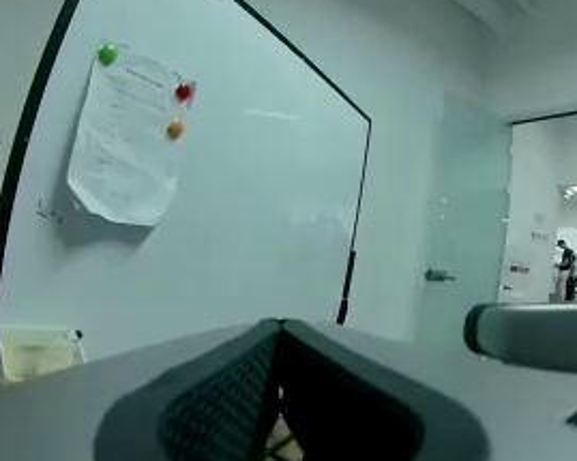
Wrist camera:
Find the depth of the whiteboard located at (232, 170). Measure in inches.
approx. 28.0 inches
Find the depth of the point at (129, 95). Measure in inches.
approx. 19.4 inches
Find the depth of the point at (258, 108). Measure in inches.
approx. 29.3 inches
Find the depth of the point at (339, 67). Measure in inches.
approx. 74.1 inches
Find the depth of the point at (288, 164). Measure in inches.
approx. 34.0 inches
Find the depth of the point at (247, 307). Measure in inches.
approx. 32.1 inches
